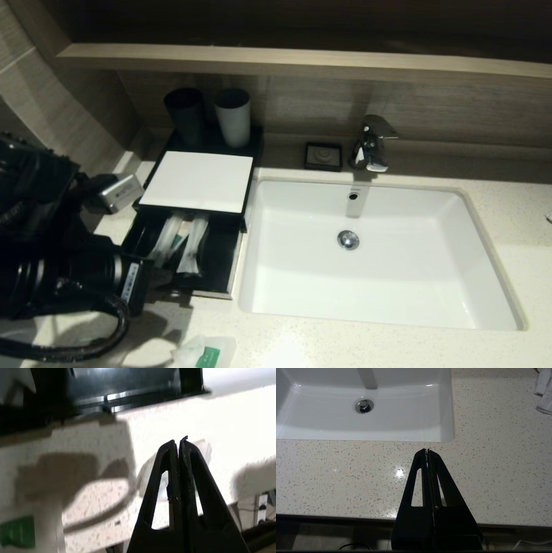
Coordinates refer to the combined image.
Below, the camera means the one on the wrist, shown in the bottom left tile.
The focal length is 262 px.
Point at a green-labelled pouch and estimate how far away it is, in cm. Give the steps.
Position in the image: (19, 539)
Opposite edges: (15, 518), (17, 547)
Size in the image = sqrt((17 - 15)**2 + (547 - 518)**2) = 29 px
True size ~ 2.4 cm
Distance = focal length * true size / size in the image = 262 * 2.4 / 29 = 21.7 cm
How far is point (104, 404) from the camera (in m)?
0.23
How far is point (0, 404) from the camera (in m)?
0.21
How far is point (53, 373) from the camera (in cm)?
21.4
